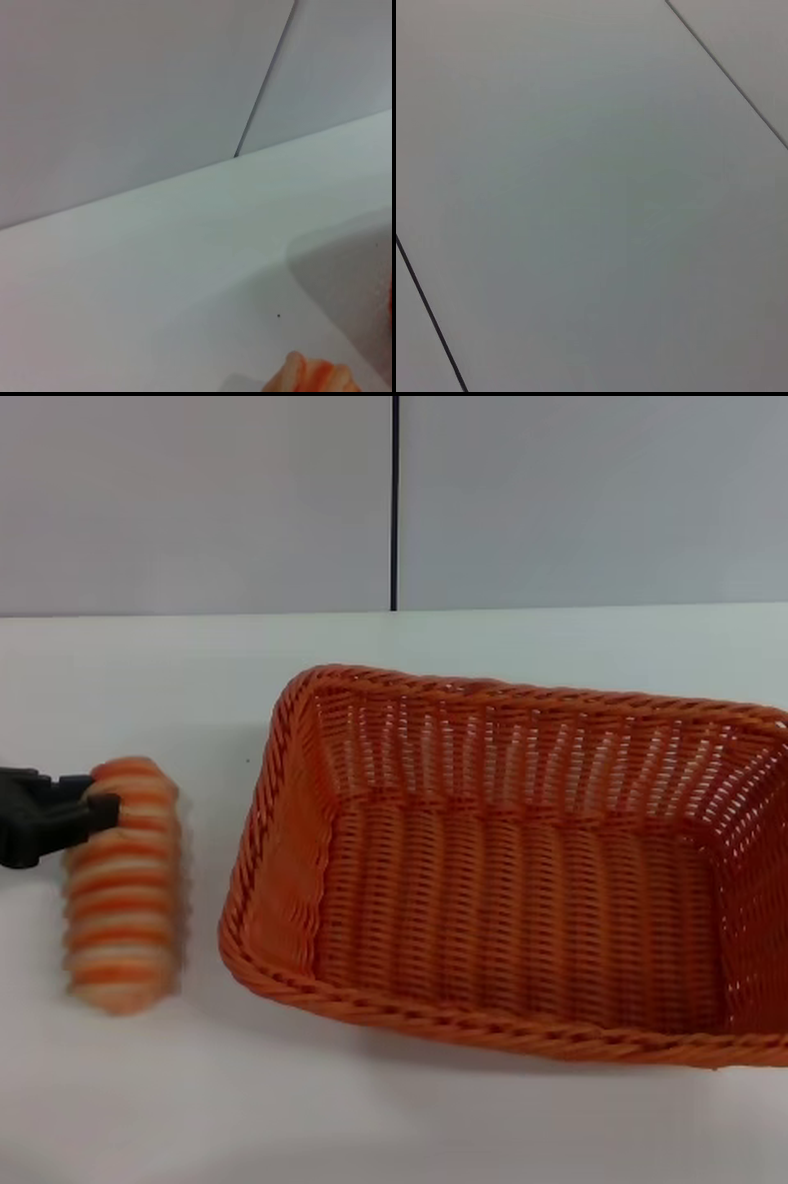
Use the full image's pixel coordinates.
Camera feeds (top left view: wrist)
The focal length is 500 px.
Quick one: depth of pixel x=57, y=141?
About 0.264 metres

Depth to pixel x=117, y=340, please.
About 0.246 metres

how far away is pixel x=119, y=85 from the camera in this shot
About 0.267 metres

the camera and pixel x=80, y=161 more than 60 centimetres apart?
No

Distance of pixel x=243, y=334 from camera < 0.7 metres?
Yes

